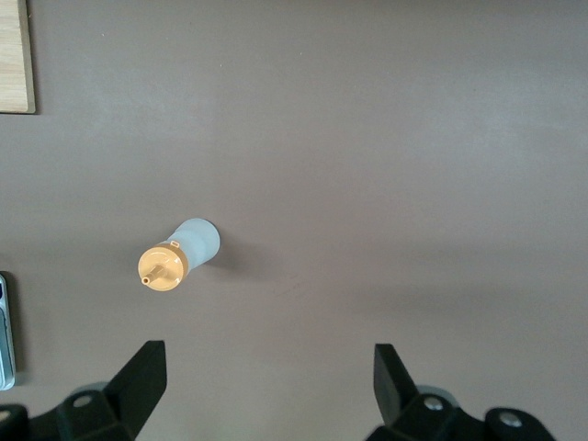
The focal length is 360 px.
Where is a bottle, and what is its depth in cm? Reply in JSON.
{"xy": [166, 264], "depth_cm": 39.9}
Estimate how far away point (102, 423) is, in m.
0.098
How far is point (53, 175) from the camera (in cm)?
54.8
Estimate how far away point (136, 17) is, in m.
0.510
